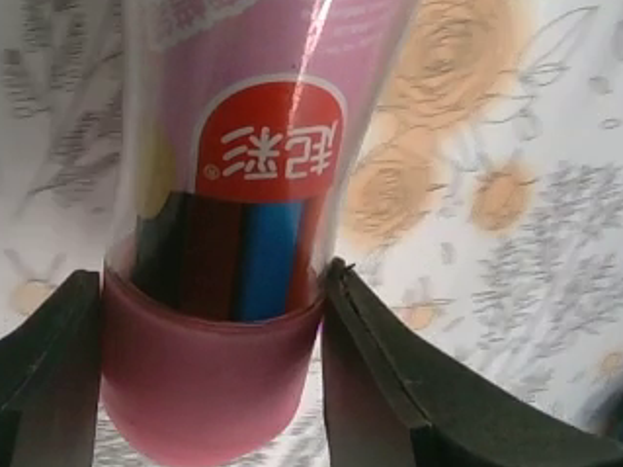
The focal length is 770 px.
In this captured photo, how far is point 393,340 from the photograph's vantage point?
0.106 metres

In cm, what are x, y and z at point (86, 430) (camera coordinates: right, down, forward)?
(-3.6, 3.2, 12.2)

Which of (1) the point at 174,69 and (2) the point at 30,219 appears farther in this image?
(2) the point at 30,219

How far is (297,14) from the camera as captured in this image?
3.93 inches

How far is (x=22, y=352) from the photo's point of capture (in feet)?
0.314

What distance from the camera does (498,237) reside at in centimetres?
24.4

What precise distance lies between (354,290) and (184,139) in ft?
0.131

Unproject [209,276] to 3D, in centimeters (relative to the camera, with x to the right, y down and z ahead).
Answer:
(-1.6, 0.7, 11.9)

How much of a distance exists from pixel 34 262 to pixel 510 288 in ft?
0.500

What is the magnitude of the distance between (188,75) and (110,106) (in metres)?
0.072

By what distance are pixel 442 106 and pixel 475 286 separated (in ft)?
0.228

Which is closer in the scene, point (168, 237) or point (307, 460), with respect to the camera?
point (168, 237)

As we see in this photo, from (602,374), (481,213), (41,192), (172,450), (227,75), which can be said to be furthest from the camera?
(602,374)

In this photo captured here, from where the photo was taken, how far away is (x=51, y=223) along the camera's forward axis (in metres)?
0.181

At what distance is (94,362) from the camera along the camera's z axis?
12.6cm

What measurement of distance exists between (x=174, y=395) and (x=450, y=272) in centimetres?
13.4

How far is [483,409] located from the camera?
84 mm

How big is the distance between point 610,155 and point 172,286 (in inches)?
6.64

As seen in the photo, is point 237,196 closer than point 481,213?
Yes

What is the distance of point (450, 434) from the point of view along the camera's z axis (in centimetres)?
7.3

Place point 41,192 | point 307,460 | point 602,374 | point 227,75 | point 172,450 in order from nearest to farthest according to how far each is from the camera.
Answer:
point 227,75 → point 172,450 → point 41,192 → point 307,460 → point 602,374

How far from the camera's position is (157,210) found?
0.382 feet

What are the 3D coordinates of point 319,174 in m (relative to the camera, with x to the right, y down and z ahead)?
(0.001, -0.009, 0.116)
